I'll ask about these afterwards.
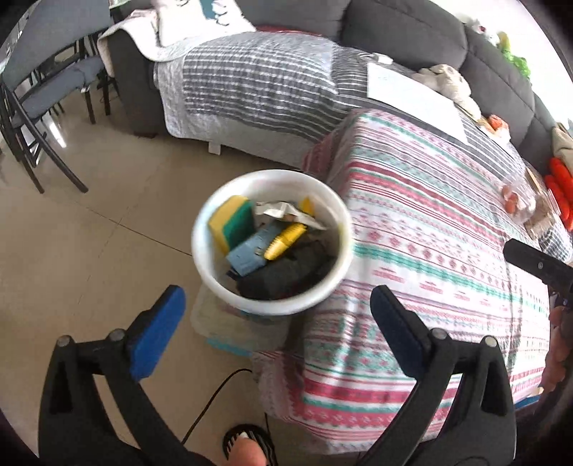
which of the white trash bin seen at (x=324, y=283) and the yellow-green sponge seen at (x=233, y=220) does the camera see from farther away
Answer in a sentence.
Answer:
My answer is the yellow-green sponge.
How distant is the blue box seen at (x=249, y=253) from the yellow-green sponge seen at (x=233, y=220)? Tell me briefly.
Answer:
4.8 cm
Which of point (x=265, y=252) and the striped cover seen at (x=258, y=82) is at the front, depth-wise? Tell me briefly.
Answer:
Point (x=265, y=252), I think.
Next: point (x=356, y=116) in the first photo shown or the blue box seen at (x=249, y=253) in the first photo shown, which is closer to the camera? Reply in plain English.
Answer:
Looks like the blue box seen at (x=249, y=253) in the first photo shown.
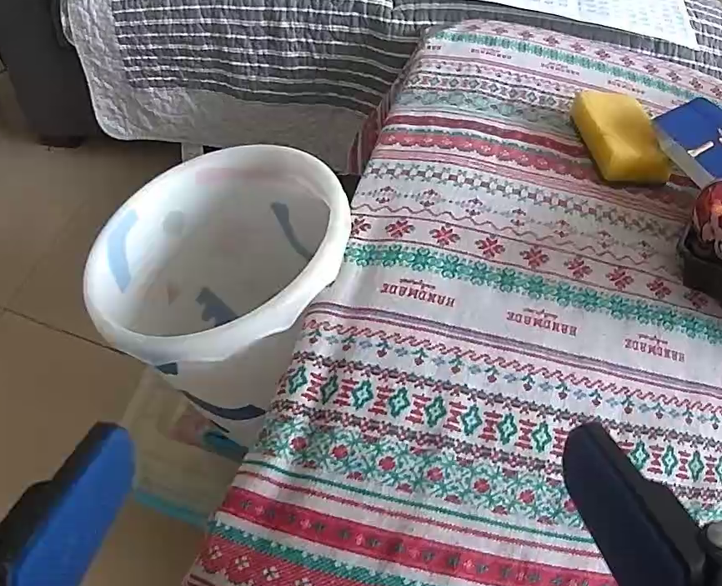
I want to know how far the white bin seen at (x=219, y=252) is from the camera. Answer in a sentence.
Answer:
It's roughly 43.2 cm from the lens.
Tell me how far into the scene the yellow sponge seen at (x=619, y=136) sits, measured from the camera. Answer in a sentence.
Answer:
It's about 32.9 cm away.
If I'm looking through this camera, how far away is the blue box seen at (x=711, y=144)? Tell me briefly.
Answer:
Looks like 29.4 cm.
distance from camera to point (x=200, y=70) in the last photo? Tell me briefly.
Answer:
Looks like 66.1 cm.
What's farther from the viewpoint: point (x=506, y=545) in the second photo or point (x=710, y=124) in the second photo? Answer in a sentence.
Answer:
Point (x=710, y=124) in the second photo, it's more distant.
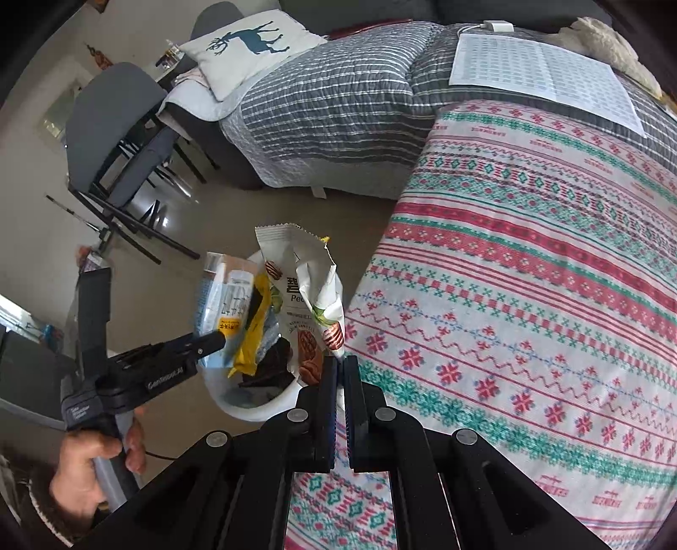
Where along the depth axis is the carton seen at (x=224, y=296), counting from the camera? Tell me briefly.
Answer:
24.2 cm or so.
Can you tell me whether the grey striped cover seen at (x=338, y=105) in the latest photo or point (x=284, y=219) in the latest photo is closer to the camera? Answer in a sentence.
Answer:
That would be the grey striped cover seen at (x=338, y=105) in the latest photo.
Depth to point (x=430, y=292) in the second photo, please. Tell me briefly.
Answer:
About 27.9 cm.
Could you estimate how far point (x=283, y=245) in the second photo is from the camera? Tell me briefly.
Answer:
Maybe 43.6 cm.
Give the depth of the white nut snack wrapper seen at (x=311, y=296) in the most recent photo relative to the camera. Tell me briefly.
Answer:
Around 11.5 cm.
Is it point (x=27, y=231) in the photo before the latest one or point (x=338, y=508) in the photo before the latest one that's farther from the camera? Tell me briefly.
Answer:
Probably point (x=27, y=231) in the photo before the latest one.
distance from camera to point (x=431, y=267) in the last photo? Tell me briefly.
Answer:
Depth: 18.9 cm.
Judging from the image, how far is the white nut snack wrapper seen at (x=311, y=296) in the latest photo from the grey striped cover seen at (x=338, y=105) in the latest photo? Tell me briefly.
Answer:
Roughly 42.7 cm in a straight line.
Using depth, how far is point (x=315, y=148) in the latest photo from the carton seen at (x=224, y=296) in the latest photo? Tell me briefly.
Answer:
42.6 cm
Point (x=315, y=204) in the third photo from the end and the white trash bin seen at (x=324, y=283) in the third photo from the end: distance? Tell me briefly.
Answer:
About 11.2 cm, straight-line.
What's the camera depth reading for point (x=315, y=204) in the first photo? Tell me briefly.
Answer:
About 28.3 cm from the camera.
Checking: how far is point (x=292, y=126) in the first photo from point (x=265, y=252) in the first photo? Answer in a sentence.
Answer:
My estimate is 41.3 cm.
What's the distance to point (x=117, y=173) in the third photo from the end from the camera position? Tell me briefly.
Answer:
Somewhere near 65.7 cm.
